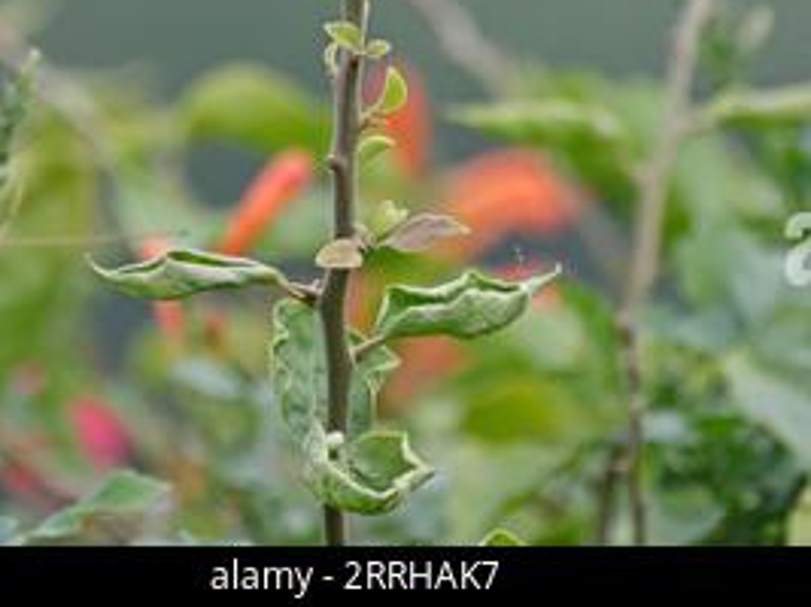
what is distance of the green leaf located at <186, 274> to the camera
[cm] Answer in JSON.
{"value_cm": 87}

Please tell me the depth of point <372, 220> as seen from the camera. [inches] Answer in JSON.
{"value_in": 35}

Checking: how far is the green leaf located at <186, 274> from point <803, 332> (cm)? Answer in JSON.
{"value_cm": 41}

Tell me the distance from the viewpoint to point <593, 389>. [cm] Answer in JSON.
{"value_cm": 126}

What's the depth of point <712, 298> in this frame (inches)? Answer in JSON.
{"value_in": 50}

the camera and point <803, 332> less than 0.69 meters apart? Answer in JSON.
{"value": false}

